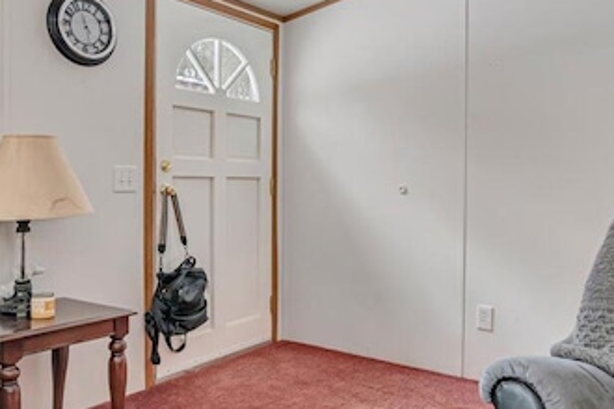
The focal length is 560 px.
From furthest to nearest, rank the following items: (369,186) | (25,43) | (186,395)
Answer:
(369,186)
(186,395)
(25,43)

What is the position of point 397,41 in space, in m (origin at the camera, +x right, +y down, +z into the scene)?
(0.49, -0.88, 3.01)

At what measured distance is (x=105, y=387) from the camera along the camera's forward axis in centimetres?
254

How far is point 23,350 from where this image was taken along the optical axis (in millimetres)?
1773

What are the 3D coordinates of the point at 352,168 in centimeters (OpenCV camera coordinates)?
(26, -21, 321)

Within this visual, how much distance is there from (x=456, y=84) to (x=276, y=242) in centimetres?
144

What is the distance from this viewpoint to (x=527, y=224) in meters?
2.61

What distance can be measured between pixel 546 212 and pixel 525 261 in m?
0.24

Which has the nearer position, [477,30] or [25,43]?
[25,43]

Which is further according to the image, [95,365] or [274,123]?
[274,123]

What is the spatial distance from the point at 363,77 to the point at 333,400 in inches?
67.4

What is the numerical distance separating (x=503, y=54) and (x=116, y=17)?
1.81 m

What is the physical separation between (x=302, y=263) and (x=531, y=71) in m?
1.69

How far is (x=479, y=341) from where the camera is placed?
2767 mm

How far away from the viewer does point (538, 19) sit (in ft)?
8.40

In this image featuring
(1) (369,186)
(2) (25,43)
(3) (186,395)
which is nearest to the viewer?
(2) (25,43)

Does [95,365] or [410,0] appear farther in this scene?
[410,0]

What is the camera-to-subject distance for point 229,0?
3.10 metres

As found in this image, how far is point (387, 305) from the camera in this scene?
3098 mm

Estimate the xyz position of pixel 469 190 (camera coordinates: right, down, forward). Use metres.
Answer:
(0.81, -0.07, 2.78)

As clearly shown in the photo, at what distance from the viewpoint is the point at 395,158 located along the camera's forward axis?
3037mm

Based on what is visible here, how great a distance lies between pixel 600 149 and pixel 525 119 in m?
0.35

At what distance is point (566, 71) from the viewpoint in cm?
249
